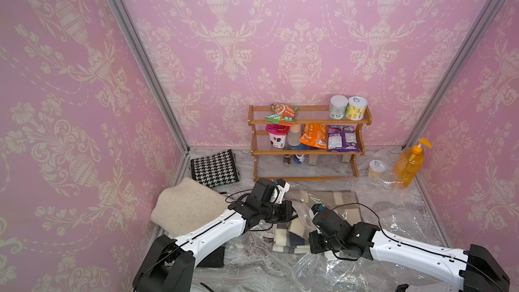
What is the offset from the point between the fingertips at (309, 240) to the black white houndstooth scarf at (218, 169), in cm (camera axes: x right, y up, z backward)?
-39.3, 25.1, -27.4
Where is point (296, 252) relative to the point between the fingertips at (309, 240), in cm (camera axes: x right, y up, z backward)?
-4.1, -6.0, -5.9
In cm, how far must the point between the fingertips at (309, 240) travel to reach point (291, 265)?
12.2
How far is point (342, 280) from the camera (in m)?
0.819
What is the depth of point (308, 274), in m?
0.833
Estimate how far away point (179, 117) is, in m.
1.119
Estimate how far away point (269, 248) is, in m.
0.892
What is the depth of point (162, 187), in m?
1.042
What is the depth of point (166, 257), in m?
0.435
